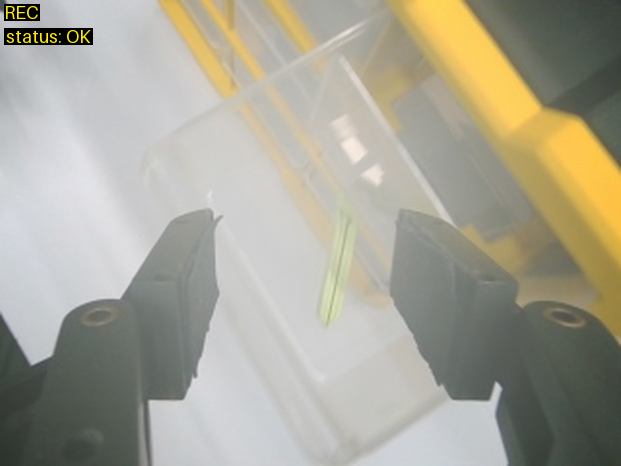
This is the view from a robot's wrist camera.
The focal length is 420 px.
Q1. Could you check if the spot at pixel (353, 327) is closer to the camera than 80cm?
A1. yes

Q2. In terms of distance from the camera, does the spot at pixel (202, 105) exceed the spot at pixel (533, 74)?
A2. yes

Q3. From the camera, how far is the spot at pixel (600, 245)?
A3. 16.8cm

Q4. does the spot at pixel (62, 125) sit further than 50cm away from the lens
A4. no

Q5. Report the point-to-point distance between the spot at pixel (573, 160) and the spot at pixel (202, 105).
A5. 35.9cm

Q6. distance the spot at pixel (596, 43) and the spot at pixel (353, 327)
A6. 31.0cm

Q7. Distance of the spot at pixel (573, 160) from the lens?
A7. 16.6cm

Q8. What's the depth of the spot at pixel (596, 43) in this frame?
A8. 18.7cm

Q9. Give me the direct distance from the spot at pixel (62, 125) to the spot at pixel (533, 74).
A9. 41.6cm

